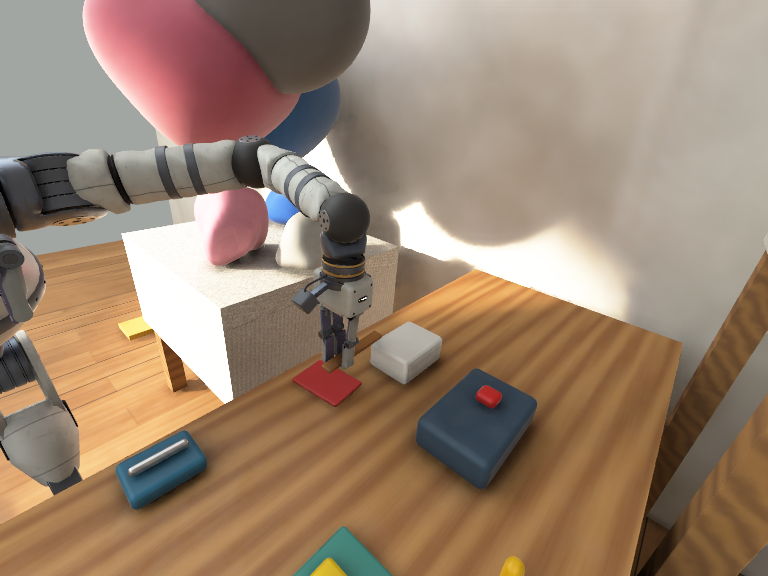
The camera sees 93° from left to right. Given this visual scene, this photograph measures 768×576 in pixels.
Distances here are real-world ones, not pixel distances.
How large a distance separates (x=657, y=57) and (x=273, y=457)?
1200 mm

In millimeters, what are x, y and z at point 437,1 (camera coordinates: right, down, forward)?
(174, -930, 1189)

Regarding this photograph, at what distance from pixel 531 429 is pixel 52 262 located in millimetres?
3286

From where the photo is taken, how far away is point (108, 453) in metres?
1.30

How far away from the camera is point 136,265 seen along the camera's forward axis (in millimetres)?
1287

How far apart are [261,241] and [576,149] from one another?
100.1 cm

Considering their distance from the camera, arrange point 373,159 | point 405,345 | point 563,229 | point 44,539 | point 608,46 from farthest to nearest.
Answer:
point 373,159 > point 563,229 > point 608,46 > point 405,345 > point 44,539

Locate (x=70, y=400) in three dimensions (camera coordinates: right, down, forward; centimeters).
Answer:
(-128.3, 46.0, 149.9)

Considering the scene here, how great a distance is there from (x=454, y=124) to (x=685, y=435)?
1.13 metres

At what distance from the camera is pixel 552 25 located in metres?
1.00

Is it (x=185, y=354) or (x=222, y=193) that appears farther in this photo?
(x=185, y=354)

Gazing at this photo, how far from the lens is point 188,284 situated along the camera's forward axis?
1.00 m

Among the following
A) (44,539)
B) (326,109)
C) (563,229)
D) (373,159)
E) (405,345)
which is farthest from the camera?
(373,159)

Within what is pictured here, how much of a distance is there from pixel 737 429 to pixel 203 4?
1662 mm

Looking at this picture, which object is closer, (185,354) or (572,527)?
(572,527)

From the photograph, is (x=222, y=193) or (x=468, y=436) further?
(x=222, y=193)

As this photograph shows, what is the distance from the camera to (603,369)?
76.2 centimetres

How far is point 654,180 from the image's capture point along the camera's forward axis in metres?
0.96

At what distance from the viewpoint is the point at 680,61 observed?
0.86m

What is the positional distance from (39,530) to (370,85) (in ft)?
5.05

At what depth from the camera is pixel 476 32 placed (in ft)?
3.74

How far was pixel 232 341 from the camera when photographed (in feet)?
3.15

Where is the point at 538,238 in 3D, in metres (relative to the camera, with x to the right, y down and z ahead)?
(0.507, -0.162, 1.201)
